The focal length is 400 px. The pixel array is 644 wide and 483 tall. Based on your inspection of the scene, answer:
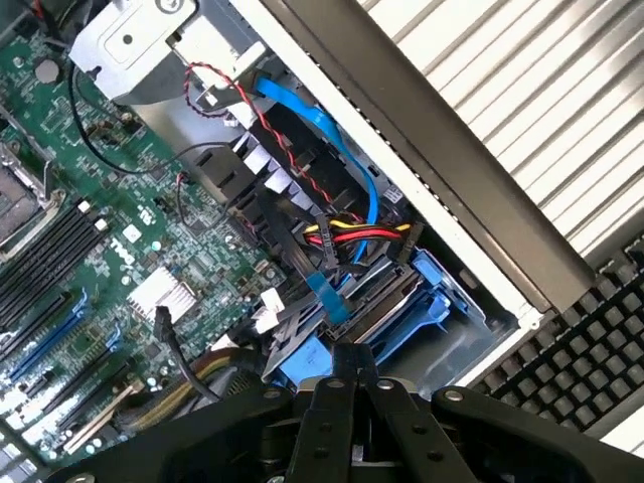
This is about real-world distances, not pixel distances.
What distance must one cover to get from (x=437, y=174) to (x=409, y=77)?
0.049m

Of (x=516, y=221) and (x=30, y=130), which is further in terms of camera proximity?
(x=30, y=130)

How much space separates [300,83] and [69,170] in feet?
0.849

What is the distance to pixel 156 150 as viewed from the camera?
1.134 feet

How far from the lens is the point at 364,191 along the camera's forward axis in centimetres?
26.1

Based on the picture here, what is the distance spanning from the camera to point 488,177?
19.3 centimetres

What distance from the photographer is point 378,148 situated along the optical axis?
19.3 centimetres

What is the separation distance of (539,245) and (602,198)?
23.9 centimetres

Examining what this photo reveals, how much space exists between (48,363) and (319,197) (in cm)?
30.2

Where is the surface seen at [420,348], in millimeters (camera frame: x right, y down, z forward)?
(66, 69, 264)

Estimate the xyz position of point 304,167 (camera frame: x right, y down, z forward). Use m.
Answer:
(-0.011, -0.051, 0.258)

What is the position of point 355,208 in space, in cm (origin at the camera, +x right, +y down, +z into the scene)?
(2.2, -2.4, 26.1)

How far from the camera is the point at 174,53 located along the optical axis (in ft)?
0.859

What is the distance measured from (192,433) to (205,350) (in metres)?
0.281

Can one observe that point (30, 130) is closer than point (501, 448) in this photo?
No

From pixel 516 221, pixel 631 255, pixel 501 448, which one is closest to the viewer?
pixel 501 448

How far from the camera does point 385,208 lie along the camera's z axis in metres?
0.244

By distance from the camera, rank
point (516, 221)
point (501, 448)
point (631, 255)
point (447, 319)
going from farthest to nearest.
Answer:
point (631, 255)
point (447, 319)
point (516, 221)
point (501, 448)

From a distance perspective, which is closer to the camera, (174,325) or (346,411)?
(346,411)

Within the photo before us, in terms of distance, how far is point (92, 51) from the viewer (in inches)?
10.11

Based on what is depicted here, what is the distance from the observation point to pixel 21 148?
1.128 ft

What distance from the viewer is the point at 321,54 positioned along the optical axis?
7.49 inches

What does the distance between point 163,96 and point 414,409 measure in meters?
0.287
